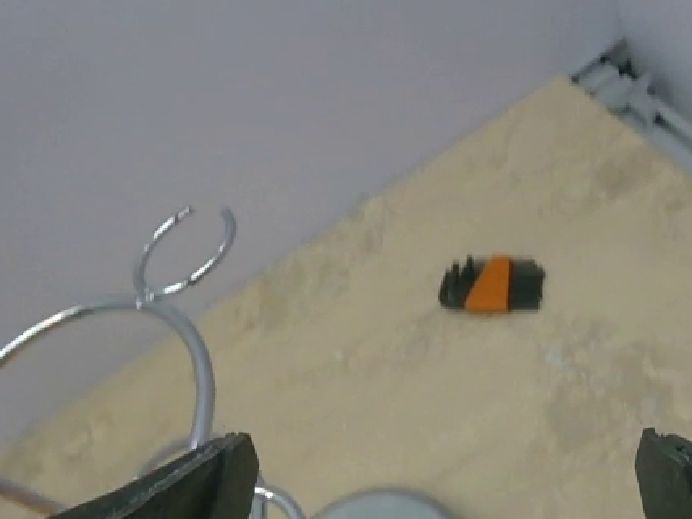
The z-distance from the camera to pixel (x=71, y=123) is twenty-one inches.
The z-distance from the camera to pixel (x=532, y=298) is eighteen inches.
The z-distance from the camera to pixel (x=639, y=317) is seventeen inches.
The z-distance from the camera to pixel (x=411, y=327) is twenty inches.
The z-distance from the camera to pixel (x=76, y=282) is twenty-four inches.
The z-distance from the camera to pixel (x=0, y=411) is twenty-six inches.
